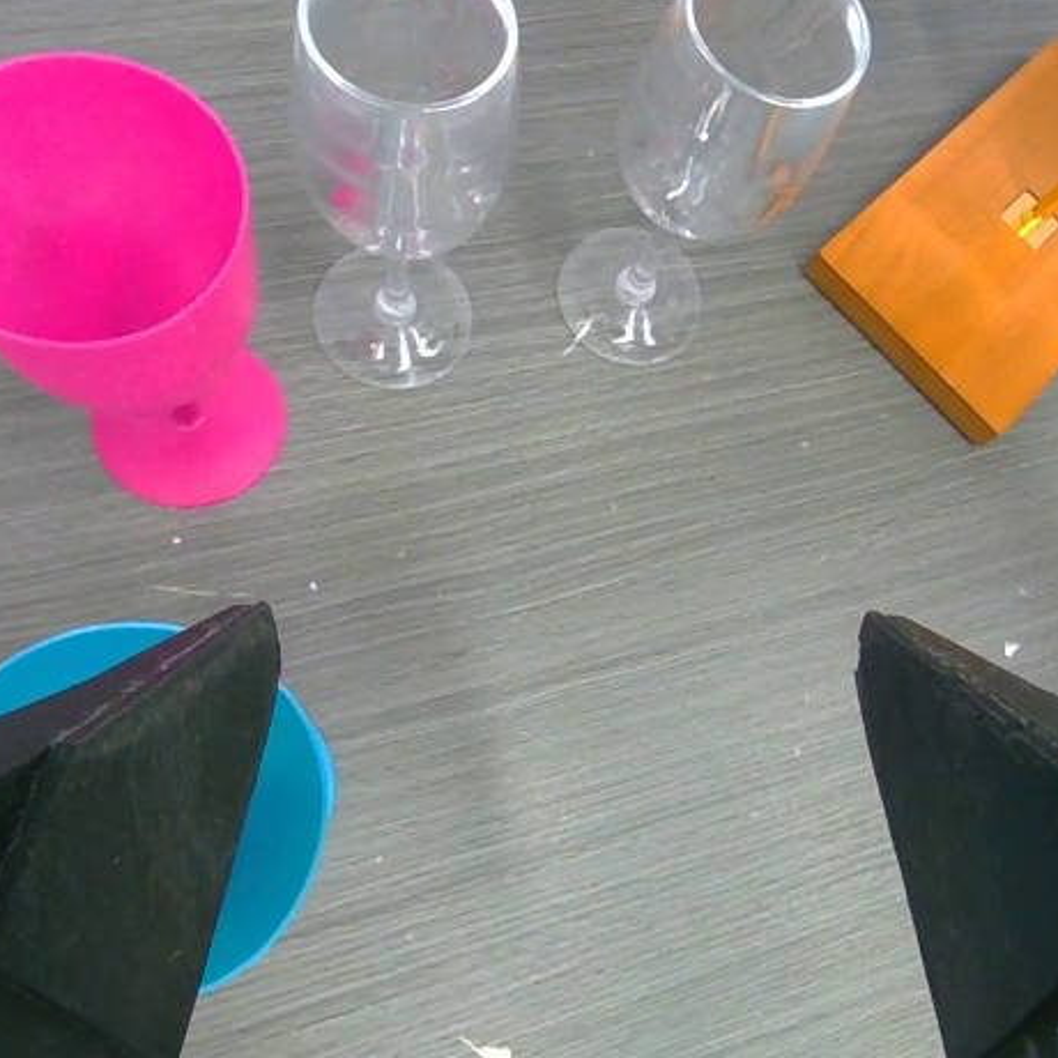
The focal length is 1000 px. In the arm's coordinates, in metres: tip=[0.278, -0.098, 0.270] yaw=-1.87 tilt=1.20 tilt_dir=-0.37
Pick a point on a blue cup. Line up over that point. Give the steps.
Blue cup: at (286, 817)
Going straight down, the gripper lands at: (446, 761)
Offset right in the image ≈ -0.058 m
Offset up in the image ≈ -0.022 m
Image right, in the arm's axes = (cos(yaw), sin(yaw)) = (cos(-1.87), sin(-1.87)) = (-0.295, -0.956)
Image up, in the arm's axes = (-sin(yaw), cos(yaw)) = (0.956, -0.295)
Move = offset right × image right + offset up × image up = -0.058 × (-0.295, -0.956) + (-0.022) × (0.956, -0.295) = (-0.004, 0.062) m
Target = tip + move = (0.278, -0.098) + (-0.004, 0.062) = (0.274, -0.036) m
Distance to move = √((-0.004)² + 0.062²) = 0.062 m
Lined up to begin with (within 0.02 m)? 0.062 ≥ 0.02, so no
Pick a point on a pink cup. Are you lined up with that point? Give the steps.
Pink cup: at (70, 185)
Going straight down, the gripper lands at: (446, 761)
Offset right in the image ≈ -0.125 m
Offset up in the image ≈ 0.151 m
Image right, in the arm's axes = (cos(yaw), sin(yaw)) = (cos(-1.87), sin(-1.87)) = (-0.295, -0.956)
Image up, in the arm's axes = (-sin(yaw), cos(yaw)) = (0.956, -0.295)
Move = offset right × image right + offset up × image up = -0.125 × (-0.295, -0.956) + 0.151 × (0.956, -0.295) = (0.181, 0.075) m
Target = tip + move = (0.278, -0.098) + (0.181, 0.075) = (0.459, -0.023) m
Distance to move = √(0.181² + 0.075²) = 0.196 m
Lined up (within 0.02 m)? 0.196 ≥ 0.02, so no
